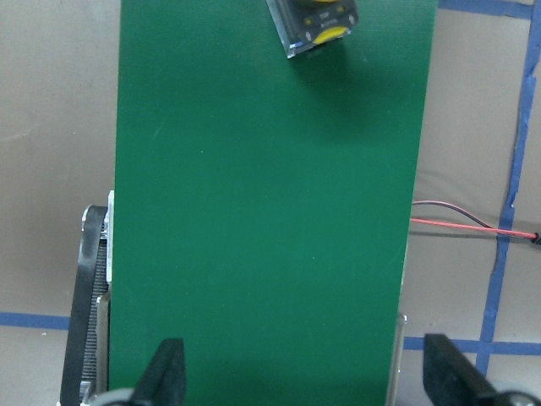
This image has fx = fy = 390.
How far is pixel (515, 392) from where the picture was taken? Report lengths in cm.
10.3 centimetres
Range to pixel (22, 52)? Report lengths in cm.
25.1 centimetres
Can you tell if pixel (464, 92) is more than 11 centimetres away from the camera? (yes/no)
yes
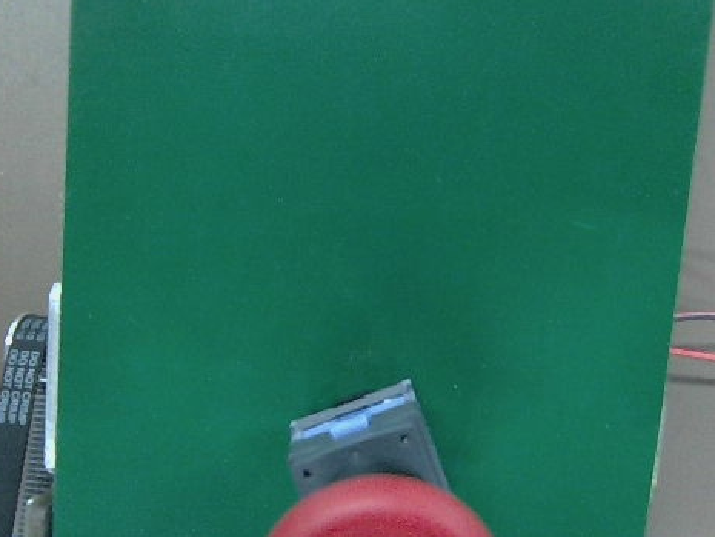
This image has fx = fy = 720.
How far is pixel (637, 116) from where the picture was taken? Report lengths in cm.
16.6 centimetres
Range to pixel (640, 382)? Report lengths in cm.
16.9 centimetres
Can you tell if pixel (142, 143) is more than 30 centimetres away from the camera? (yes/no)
no
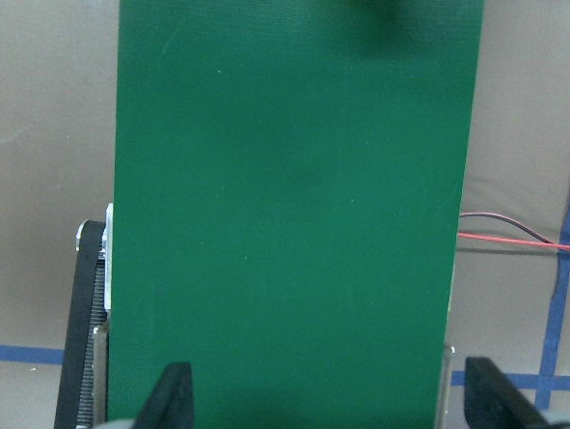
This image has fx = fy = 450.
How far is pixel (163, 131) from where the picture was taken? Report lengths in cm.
18.7 centimetres
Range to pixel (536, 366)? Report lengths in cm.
28.1 centimetres
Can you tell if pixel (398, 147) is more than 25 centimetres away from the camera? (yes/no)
no
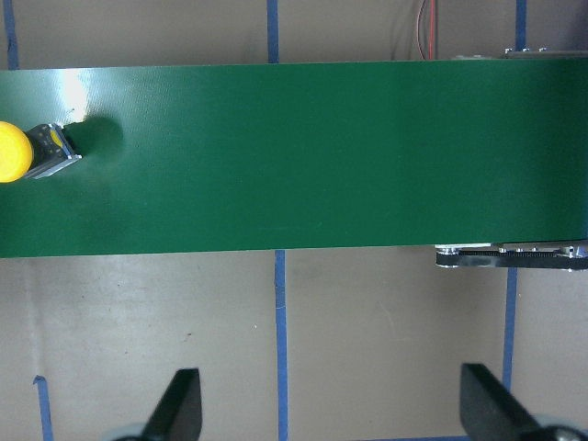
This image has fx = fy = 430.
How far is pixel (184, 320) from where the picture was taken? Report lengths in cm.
43.2 centimetres
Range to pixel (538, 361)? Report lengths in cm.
45.1 centimetres
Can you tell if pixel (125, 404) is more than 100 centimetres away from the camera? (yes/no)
no
